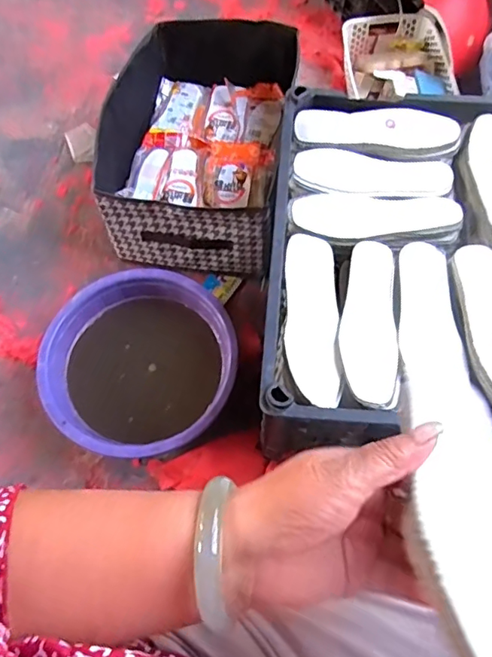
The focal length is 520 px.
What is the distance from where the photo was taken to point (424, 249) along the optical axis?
0.69 metres

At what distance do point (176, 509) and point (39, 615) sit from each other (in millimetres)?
87

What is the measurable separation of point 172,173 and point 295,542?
2.703 ft

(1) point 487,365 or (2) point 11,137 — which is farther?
(2) point 11,137

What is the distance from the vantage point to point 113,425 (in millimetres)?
784

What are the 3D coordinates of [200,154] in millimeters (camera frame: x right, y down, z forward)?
(-85, -324, 973)

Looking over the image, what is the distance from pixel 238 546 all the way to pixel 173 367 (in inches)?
22.84

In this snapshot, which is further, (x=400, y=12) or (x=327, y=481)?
(x=400, y=12)

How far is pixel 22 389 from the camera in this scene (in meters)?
0.87

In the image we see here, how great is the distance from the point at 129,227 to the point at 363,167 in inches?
15.21

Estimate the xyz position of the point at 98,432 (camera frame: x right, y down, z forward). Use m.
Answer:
(-0.220, 0.156, 0.782)

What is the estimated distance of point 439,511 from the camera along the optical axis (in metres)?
0.25

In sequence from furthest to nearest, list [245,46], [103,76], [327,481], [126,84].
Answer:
[103,76]
[245,46]
[126,84]
[327,481]

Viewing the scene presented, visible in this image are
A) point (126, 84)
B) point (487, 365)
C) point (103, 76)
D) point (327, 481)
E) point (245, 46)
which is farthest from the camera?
point (103, 76)

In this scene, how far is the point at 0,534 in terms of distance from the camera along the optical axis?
10.99 inches

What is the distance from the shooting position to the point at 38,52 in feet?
4.01

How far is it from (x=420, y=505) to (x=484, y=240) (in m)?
0.54

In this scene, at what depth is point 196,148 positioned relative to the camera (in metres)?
0.99

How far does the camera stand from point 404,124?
0.75 metres

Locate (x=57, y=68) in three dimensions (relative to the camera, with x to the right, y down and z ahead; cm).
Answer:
(-43.3, -59.5, 119.8)

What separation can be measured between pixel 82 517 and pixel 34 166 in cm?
97.6

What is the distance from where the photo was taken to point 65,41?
1.23m

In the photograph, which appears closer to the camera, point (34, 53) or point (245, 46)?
point (245, 46)
